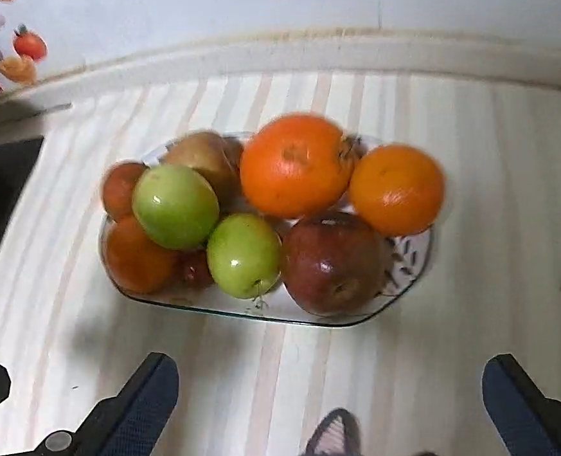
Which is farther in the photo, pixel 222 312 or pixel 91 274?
pixel 91 274

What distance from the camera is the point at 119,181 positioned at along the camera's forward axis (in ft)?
1.023

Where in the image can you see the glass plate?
[267, 316]

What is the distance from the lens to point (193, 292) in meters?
0.305

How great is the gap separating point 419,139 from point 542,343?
20.6 cm

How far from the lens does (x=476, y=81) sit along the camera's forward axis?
36.0cm

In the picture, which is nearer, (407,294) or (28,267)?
(407,294)

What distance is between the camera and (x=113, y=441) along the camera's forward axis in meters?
0.077

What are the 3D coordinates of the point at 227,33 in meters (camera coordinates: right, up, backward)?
(-0.062, 0.213, -0.397)

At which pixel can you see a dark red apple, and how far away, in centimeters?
(335, 264), 23.2 centimeters

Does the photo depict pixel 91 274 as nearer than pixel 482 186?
No

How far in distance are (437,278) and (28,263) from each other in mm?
419

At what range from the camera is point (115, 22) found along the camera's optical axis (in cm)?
39.3

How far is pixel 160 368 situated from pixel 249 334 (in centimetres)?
18.7

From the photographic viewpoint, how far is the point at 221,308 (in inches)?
11.48

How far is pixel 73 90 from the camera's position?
486 mm

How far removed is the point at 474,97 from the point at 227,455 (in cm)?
39.0

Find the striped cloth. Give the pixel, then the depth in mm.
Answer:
(556, 197), 282 mm

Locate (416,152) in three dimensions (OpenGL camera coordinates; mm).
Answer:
(89, 51, -248)

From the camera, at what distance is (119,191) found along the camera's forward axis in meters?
0.309
